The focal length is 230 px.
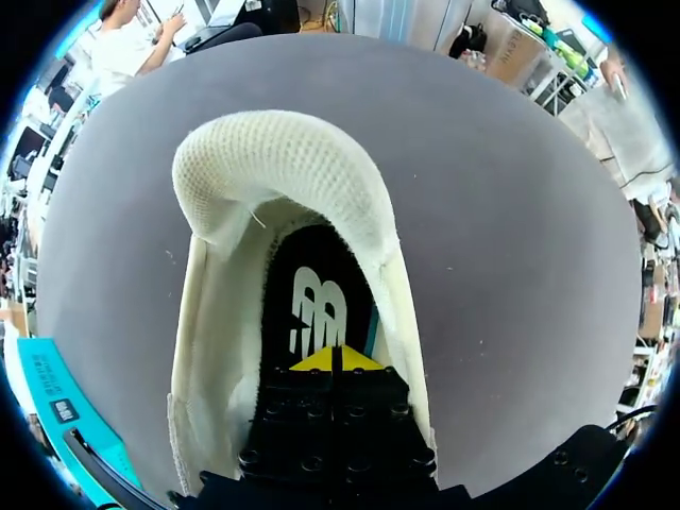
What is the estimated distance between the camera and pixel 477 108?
0.552 ft

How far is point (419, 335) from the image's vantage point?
0.453ft

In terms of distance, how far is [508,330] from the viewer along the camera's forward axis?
13.6cm

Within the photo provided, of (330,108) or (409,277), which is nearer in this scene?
(409,277)

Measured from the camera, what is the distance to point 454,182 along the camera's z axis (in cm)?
15.4

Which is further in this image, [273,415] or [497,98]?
[497,98]

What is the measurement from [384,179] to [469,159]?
0.279 feet

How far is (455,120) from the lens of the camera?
0.17m

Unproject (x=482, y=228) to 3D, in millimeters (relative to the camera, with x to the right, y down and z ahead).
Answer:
(113, -24, 148)

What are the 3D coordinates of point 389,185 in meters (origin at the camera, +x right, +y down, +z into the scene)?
(0.037, -0.054, 0.154)

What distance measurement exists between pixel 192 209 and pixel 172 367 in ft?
0.50

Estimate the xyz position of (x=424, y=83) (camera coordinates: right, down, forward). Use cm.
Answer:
(9.3, -19.0, 17.3)

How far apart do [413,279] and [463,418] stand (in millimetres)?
126

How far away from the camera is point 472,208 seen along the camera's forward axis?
5.93 inches

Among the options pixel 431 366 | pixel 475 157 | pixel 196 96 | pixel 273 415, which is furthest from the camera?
pixel 196 96

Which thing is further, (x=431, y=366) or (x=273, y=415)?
(x=431, y=366)

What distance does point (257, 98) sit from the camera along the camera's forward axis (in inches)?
6.79

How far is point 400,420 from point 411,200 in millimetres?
138

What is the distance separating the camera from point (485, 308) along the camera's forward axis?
13.9cm

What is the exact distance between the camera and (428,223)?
0.15 meters

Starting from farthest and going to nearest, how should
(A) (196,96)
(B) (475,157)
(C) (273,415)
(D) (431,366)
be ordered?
(A) (196,96) → (B) (475,157) → (D) (431,366) → (C) (273,415)

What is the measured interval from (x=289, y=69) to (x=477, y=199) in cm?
23.5

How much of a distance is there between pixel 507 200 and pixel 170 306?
30.0 cm
